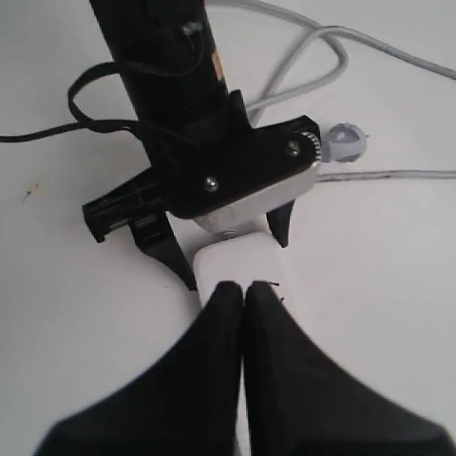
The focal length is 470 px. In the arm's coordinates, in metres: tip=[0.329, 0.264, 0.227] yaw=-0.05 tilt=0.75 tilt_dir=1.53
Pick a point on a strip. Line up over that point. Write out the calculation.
Strip: at (237, 262)
Going straight down, the gripper lands at: (234, 378)
Offset right in the picture ≈ 0.001 m
Offset up in the picture ≈ 0.079 m
Picture right, in the arm's axes = (cos(yaw), sin(yaw)) = (cos(-0.05), sin(-0.05)) = (0.999, -0.050)
Picture up, in the arm's axes = (-sin(yaw), cos(yaw)) = (0.050, 0.999)
Move = offset right * picture right + offset up * picture up = 0.001 * (0.999, -0.050) + 0.079 * (0.050, 0.999) = (0.005, 0.079) m
New position = tip + move = (0.329, 0.264) + (0.005, 0.079) = (0.334, 0.343) m
Distance to move = sqrt(0.005^2 + 0.079^2) = 0.079 m
Lined up already (within 0.02 m)? 0.079 >= 0.02, so no
